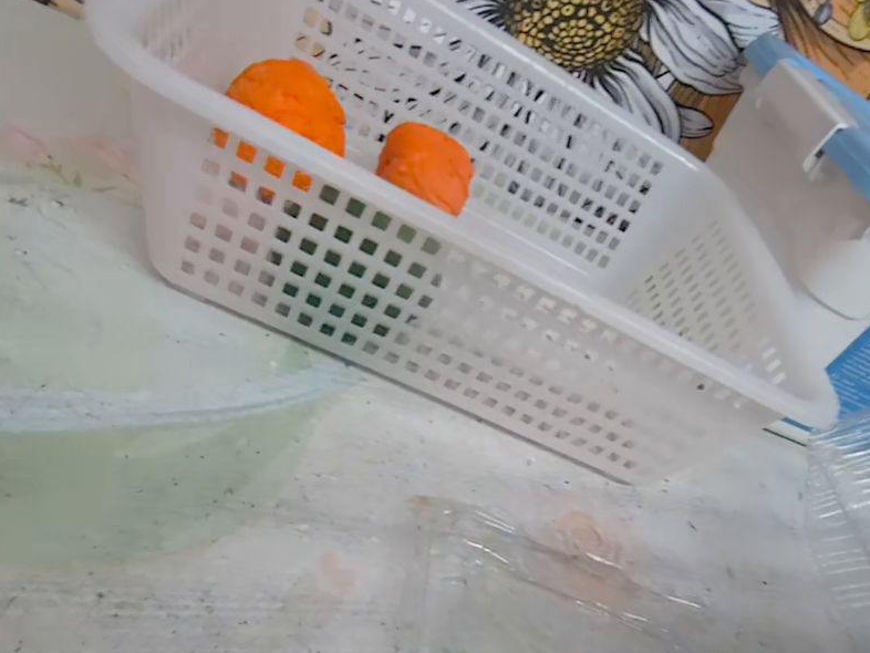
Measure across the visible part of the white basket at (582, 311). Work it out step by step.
True size ~ 30.3 cm
Opposite edges: (88, 4), (768, 423)
Apparent size = sqrt((768 - 88)**2 + (423 - 4)**2) = 799 px
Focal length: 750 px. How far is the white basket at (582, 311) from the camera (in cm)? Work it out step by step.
Distance from the camera = focal length * true size / apparent size = 750 * 30.3 / 799 = 28.4 cm
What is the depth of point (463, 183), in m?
0.418
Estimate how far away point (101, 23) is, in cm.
24.1
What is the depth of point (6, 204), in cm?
31.2
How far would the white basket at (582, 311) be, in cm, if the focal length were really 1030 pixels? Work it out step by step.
Distance from the camera = focal length * true size / apparent size = 1030 * 30.3 / 799 = 39.1 cm
